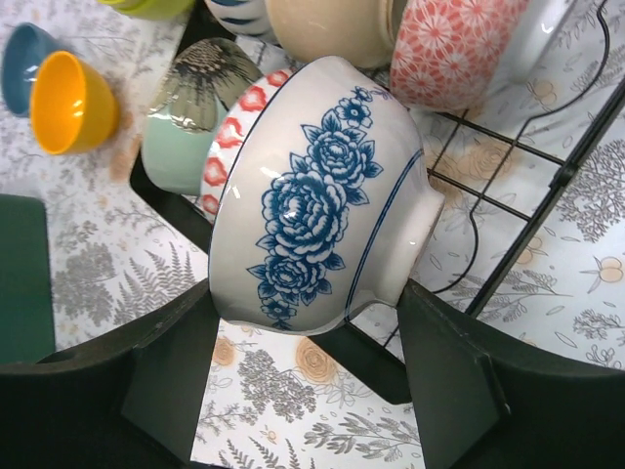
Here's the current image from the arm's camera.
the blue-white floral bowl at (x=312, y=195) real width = 0.07 metres
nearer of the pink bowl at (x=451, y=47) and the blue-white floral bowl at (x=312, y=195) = The blue-white floral bowl
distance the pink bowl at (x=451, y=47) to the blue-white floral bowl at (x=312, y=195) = 0.11 metres
